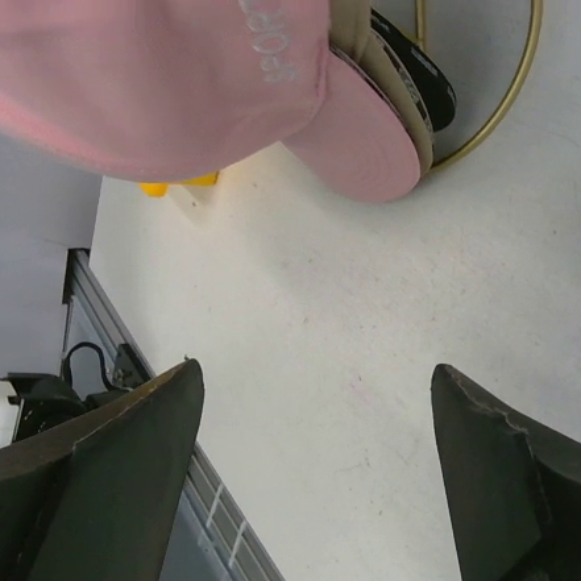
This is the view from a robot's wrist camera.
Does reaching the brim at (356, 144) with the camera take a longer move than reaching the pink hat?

yes

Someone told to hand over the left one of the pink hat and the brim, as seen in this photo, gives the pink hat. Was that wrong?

no

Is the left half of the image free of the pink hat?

no

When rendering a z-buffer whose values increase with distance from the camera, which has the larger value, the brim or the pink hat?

the brim

